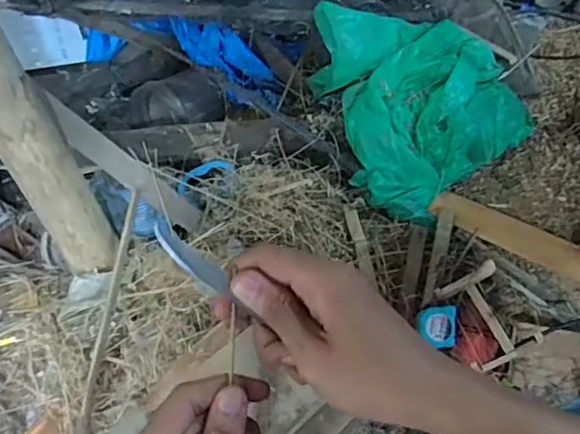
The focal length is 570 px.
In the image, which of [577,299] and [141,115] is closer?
[577,299]

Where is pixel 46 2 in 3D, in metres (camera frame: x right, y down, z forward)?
(-0.312, -0.277, 0.737)

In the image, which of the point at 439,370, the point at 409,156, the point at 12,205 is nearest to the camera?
the point at 439,370

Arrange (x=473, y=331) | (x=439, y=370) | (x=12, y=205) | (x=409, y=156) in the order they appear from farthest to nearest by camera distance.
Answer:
(x=12, y=205), (x=409, y=156), (x=473, y=331), (x=439, y=370)

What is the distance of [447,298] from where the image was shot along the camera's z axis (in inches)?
33.01

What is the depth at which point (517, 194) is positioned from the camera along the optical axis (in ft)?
3.151

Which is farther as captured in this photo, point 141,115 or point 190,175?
point 141,115

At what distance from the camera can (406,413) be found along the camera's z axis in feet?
0.861

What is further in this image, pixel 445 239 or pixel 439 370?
pixel 445 239

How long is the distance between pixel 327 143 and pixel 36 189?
0.433 m

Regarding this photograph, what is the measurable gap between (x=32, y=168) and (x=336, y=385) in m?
0.635

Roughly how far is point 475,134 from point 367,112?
0.201m

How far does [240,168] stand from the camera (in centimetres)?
90.4

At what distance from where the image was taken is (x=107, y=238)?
2.862ft

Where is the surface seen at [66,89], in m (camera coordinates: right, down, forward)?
(-0.414, -0.237, 1.060)

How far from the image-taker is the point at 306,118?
0.941 m

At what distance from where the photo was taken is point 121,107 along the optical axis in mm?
1074

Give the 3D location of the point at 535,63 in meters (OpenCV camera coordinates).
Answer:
(0.499, -0.311, 1.140)

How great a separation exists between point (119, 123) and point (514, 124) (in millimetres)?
709

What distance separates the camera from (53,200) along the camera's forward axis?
0.796 metres

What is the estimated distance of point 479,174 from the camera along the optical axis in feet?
3.277

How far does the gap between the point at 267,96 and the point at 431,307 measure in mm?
465

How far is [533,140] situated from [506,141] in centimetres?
11.3
